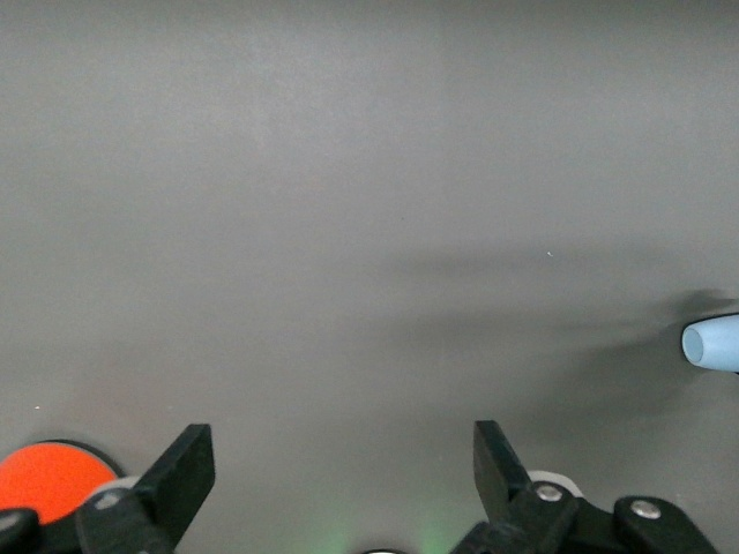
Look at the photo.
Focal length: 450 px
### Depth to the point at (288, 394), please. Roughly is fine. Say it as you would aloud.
sixty-one centimetres

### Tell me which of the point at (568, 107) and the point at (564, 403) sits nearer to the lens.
the point at (568, 107)

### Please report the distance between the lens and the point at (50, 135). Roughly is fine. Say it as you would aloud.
fifty-two centimetres

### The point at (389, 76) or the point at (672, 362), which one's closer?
the point at (389, 76)

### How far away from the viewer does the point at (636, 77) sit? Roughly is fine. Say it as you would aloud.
fifty-one centimetres

